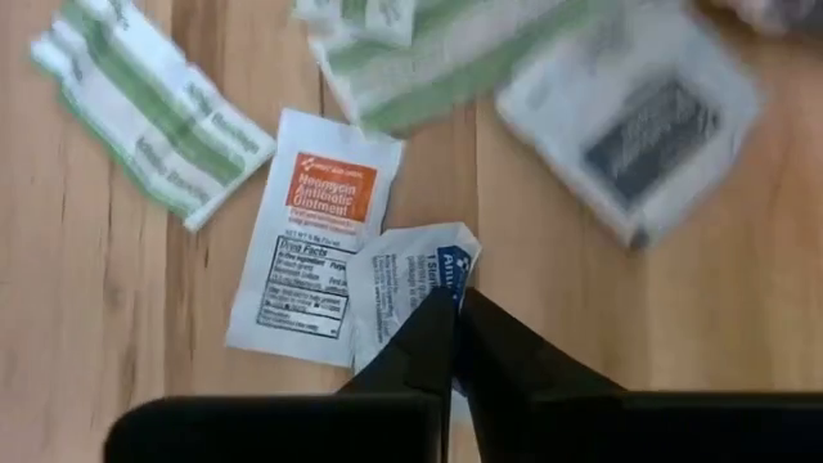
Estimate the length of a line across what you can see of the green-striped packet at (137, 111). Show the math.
Physical span ≈ 3.1 cm
Opposite edges: (106, 144), (186, 60)
Span in the image = √((186 - 106)² + (144 - 60)²) = 116 px
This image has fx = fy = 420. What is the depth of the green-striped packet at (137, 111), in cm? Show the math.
Distance = focal length × physical span / span in the image = 420 × 3.1 / 116 = 11.2 cm
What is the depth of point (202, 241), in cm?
11.3
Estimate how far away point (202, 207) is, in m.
0.113
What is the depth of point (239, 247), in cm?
11.3
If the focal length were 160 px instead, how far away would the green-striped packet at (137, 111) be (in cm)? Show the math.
Distance = focal length × physical span / span in the image = 160 × 3.1 / 116 = 4.3 cm
